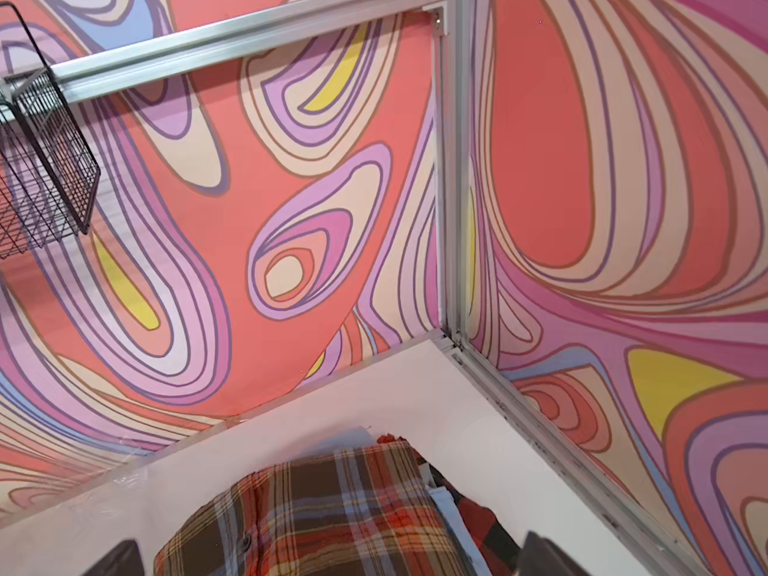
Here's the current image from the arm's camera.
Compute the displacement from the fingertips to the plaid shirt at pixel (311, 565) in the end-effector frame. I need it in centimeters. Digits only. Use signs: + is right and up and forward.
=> (-2.2, -18.5, 12.9)
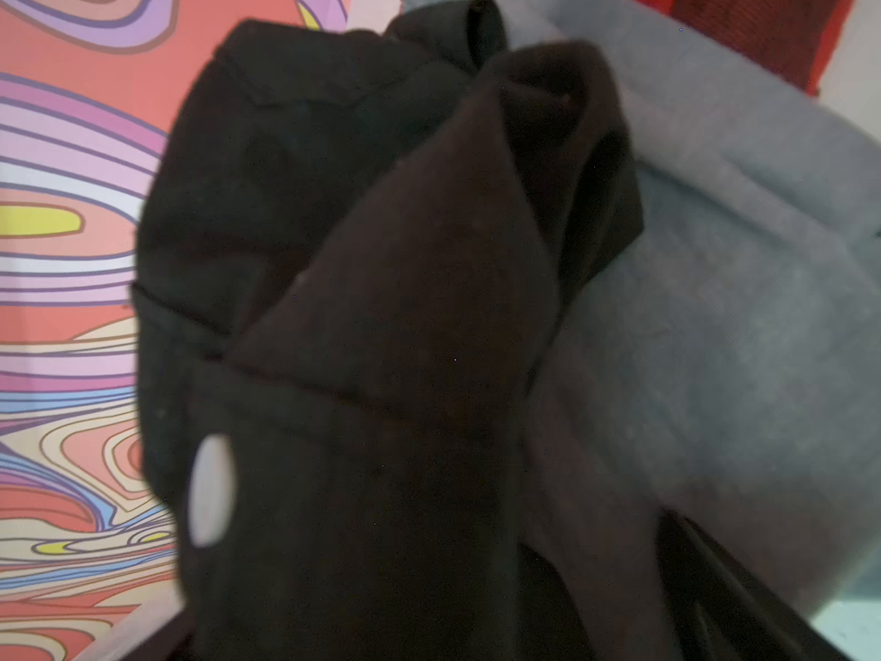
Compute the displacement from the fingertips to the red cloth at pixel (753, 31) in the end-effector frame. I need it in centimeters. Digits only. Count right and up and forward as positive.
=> (7.2, 11.0, 6.5)
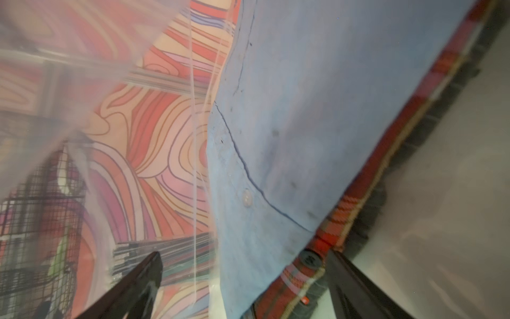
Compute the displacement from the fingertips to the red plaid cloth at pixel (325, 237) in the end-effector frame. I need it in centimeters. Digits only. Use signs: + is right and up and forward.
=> (4.1, 1.1, 0.5)
